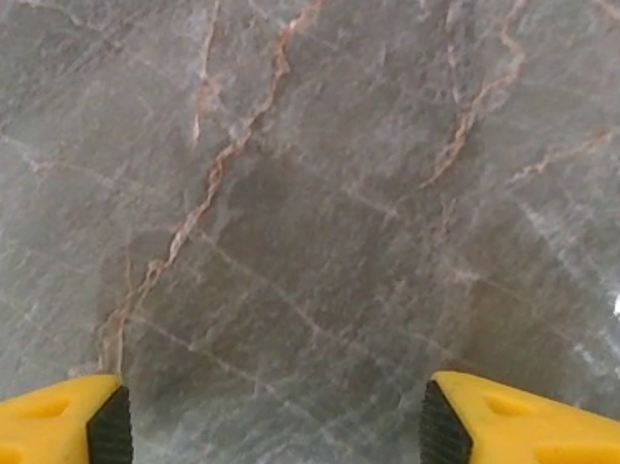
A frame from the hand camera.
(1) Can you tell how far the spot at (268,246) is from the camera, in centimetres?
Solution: 9.4 centimetres
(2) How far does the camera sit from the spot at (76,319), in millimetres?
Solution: 100 millimetres
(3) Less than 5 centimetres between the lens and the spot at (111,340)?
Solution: No
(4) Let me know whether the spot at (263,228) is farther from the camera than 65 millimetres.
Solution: Yes
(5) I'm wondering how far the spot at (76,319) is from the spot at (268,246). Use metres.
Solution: 0.033 metres
